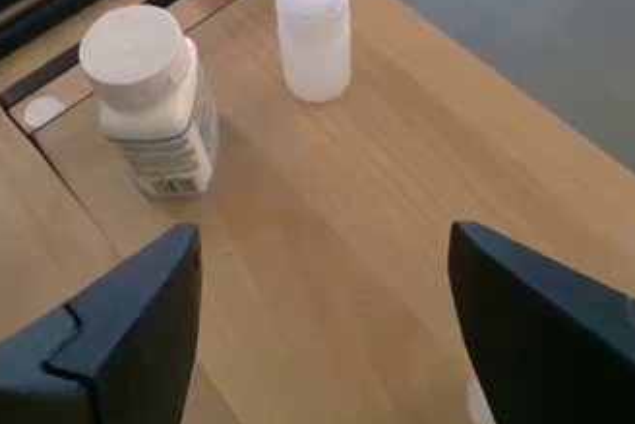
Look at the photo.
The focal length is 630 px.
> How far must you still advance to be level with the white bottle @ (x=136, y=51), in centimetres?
roughly 13.4 centimetres
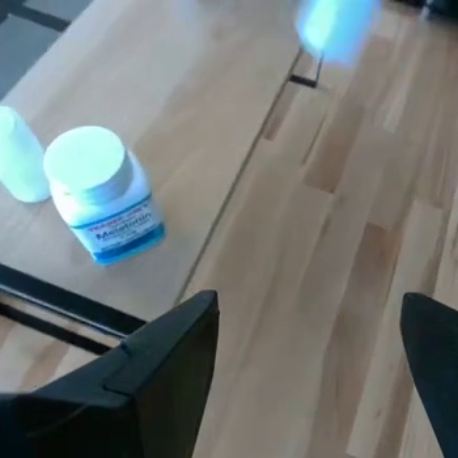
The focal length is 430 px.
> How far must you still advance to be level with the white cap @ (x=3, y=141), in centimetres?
roughly 15.2 centimetres
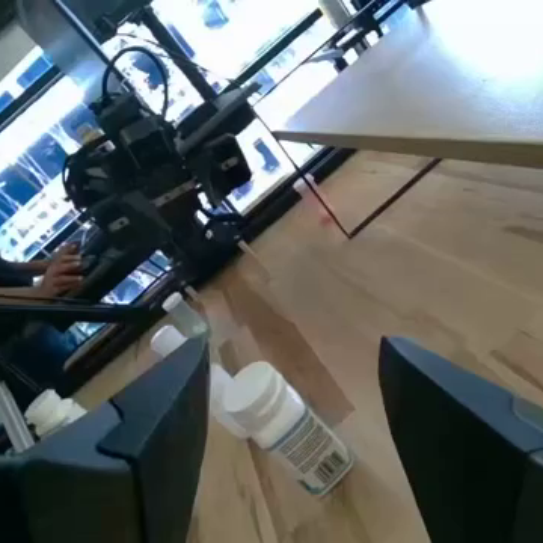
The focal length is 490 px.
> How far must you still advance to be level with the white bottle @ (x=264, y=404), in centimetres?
roughly 14.2 centimetres
